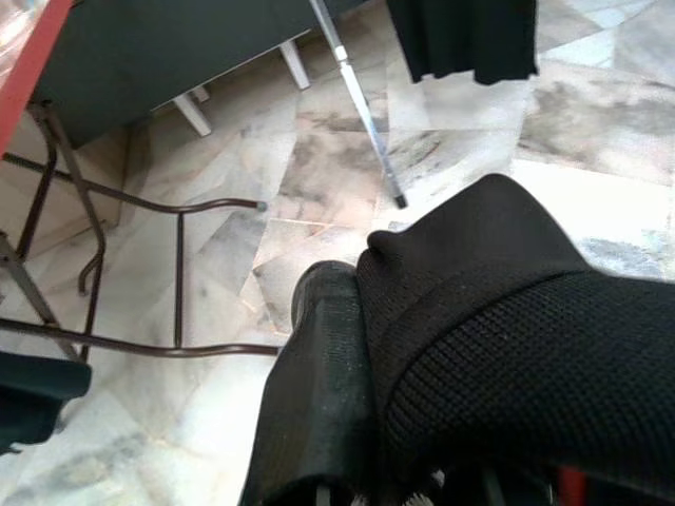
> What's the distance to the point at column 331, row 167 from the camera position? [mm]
About 1193 millimeters.
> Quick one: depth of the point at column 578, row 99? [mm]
That's 1019 millimeters.
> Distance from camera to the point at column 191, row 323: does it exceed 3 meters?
nope
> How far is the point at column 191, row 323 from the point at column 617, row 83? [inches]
Somewhere around 46.4 inches.
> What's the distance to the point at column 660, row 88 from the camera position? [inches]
Depth: 37.8 inches.
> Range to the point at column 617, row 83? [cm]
I'd say 100.5 centimeters.
